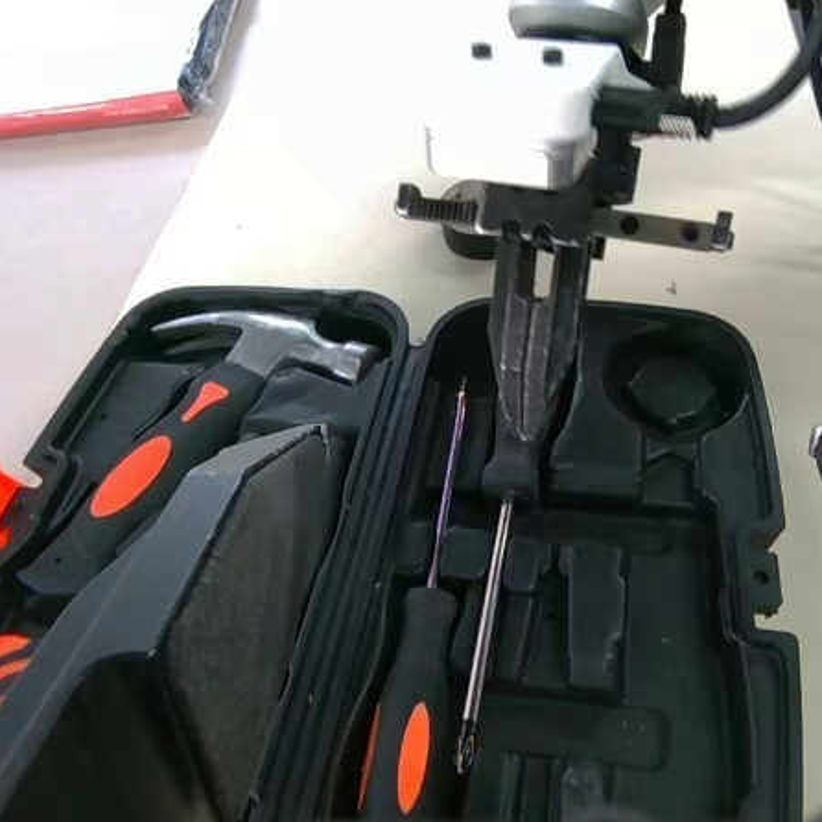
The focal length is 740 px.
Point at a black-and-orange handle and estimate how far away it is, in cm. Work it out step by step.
Location: (188, 437)
Endpoints: (37, 593), (251, 371)
Size in pixels = sqrt((251 - 37)^2 + (593 - 371)^2) = 308 px
Actual size ≈ 10.5 cm
Depth = focal length * actual size / size in pixels = 740 * 10.5 / 308 = 25.2 cm
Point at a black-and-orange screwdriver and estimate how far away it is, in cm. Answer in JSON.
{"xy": [406, 769], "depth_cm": 20.8}
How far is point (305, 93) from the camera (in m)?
0.428
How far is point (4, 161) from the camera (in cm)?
39.5
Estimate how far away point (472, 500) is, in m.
0.265
